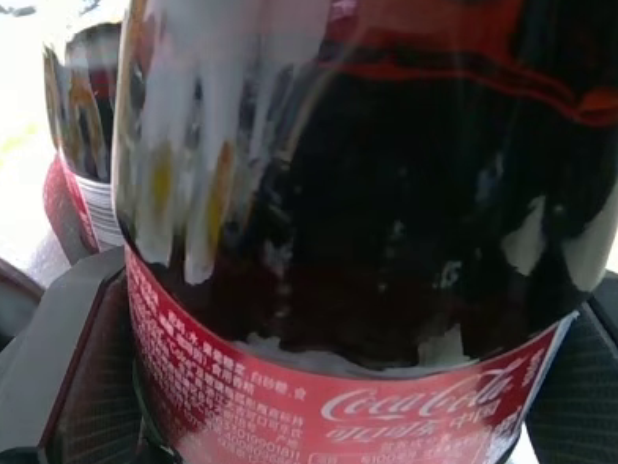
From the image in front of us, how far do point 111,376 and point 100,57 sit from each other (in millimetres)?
90

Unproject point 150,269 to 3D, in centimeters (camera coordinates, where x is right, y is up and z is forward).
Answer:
(-1.6, -0.4, 6.2)

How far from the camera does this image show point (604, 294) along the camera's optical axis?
3.02 inches

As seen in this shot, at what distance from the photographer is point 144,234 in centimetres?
6.2

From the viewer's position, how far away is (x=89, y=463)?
2.60 inches

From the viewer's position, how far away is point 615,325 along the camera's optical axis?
0.073m

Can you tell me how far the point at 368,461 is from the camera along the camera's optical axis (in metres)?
0.064

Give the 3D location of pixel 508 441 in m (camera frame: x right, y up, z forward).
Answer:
(0.023, -0.024, 0.075)

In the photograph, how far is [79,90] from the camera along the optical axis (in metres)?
0.143

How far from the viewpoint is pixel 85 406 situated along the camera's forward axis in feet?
0.215

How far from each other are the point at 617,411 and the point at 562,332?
1.1cm

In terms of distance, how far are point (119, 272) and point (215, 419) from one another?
28 millimetres

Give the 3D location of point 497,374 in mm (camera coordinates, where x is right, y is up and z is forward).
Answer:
(18, -14, 63)

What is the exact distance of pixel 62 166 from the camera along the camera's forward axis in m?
0.166

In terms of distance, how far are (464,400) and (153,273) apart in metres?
0.033

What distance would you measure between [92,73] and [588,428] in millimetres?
121

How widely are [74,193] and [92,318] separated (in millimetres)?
101

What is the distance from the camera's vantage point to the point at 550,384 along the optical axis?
8.1cm
